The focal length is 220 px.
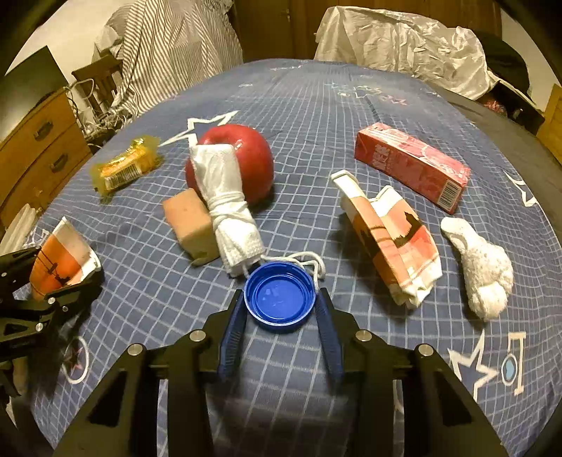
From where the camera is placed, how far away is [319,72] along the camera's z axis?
52.9 centimetres

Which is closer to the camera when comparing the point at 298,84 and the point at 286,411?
the point at 286,411

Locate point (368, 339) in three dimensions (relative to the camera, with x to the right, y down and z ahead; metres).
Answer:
(0.034, 0.038, 0.073)

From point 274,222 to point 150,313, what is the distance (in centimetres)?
10.8

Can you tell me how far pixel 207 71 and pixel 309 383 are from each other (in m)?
1.684

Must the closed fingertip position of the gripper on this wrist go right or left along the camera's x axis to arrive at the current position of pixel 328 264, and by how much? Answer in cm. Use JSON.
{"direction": "right", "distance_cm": 2.8}

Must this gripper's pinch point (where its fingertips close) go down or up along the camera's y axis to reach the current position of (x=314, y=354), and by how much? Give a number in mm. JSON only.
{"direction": "down", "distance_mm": 21}

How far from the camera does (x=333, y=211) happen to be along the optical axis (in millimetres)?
161

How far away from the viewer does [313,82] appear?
429mm

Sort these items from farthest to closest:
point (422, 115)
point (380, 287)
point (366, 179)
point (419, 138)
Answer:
point (422, 115)
point (419, 138)
point (366, 179)
point (380, 287)

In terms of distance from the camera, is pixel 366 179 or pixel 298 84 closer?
pixel 366 179

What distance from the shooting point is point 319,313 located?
0.106m

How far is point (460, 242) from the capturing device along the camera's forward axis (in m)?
0.127

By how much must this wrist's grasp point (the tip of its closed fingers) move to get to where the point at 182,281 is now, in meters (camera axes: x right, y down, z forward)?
(-0.066, -0.010, 0.002)

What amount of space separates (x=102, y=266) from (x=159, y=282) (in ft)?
0.229

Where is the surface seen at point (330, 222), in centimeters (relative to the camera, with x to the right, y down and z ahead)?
(3.5, -1.4, 15.4)

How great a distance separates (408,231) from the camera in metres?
0.127

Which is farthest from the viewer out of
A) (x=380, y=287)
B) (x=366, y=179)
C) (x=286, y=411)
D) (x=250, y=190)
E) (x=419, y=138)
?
(x=419, y=138)

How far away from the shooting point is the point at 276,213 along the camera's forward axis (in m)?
0.165

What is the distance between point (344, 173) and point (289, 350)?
3.87 inches

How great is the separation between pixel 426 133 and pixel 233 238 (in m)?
0.339

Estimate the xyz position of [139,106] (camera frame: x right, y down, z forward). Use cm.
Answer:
(-77.0, -73.5, 82.7)

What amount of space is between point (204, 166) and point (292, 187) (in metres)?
0.088

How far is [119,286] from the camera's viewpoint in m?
0.127

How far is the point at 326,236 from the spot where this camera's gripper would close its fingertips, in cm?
5.3

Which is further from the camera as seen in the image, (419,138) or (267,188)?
(419,138)

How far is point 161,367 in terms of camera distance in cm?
6.3
